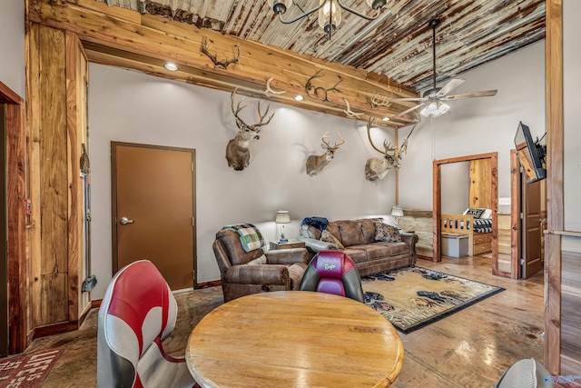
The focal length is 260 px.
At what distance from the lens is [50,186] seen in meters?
2.51

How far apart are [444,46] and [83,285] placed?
19.0 ft

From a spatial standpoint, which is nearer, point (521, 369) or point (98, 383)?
point (521, 369)

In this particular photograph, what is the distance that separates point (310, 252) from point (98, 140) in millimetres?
3276

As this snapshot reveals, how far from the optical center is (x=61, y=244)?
255 cm

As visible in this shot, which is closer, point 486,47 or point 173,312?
point 173,312

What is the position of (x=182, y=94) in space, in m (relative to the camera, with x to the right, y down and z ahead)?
(-1.59, -1.48, 3.82)

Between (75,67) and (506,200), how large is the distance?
20.6 feet

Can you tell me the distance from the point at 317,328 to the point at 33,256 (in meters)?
2.73

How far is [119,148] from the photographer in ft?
11.1

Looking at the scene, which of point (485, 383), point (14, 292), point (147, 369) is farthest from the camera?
point (14, 292)

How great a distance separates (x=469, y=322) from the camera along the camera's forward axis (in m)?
2.72

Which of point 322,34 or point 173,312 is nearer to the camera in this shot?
point 173,312

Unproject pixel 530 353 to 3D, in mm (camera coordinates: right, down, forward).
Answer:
(2018, 1335, 2170)

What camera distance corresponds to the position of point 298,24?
10.8 ft

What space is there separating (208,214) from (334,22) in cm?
307

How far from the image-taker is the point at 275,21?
322 centimetres

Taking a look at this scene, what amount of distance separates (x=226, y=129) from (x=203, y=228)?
63.0 inches

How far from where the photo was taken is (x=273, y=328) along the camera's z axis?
4.05ft

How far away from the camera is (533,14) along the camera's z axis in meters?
3.36

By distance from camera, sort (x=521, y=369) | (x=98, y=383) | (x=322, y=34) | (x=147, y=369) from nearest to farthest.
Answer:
(x=521, y=369), (x=98, y=383), (x=147, y=369), (x=322, y=34)

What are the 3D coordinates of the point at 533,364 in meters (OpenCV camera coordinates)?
(0.55, 0.39, 0.59)

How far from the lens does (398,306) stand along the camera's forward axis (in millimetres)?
3080
